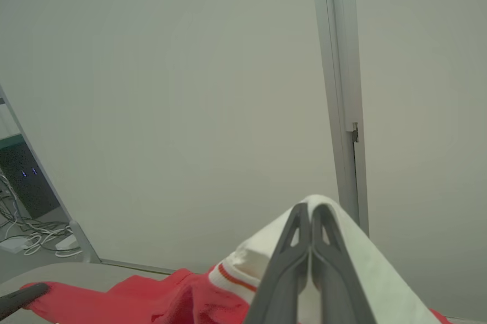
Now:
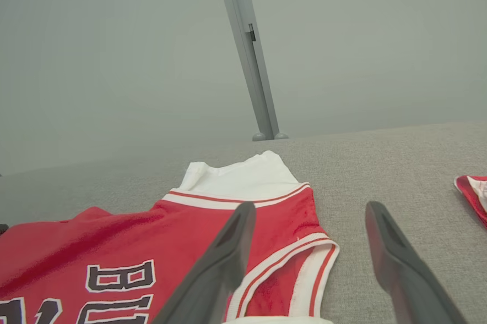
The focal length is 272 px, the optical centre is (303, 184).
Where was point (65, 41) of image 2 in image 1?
[158, 121]
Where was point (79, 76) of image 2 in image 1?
[165, 155]
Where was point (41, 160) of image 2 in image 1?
[120, 223]
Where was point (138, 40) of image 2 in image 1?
[228, 129]
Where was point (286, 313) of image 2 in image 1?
out of view
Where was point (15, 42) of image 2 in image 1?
[114, 116]
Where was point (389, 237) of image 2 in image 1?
on the gripper
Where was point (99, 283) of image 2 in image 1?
out of view
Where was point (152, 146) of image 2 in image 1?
[223, 234]
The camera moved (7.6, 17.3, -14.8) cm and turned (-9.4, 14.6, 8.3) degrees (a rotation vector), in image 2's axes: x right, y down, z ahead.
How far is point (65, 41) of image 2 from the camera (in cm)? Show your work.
In image 1: (158, 121)
Lens distortion: too large to triangulate
Depth by eye ≈ 64.4 cm
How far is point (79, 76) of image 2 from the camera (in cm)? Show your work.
In image 1: (165, 155)
Lens distortion: too large to triangulate
Depth by eye ≈ 69.3 cm
